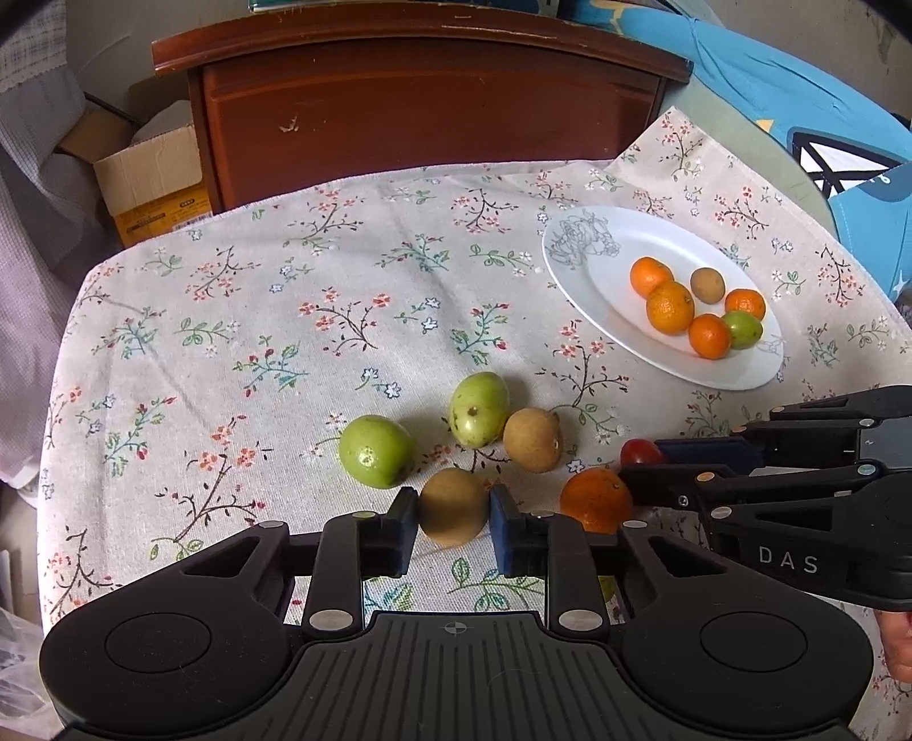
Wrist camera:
(1) dist the green fruit at (375, 446) to the small tan fruit at (454, 497)?
Solution: 4.1 cm
(2) Is the brown fruit at (533, 441) small enough across to fit a 6 cm opening?
Solution: yes
(3) Depth to the brown fruit at (533, 441), please.
Solution: 18.1 cm
(4) What's the green fruit at (375, 446)'s width?
Solution: 3.2 cm
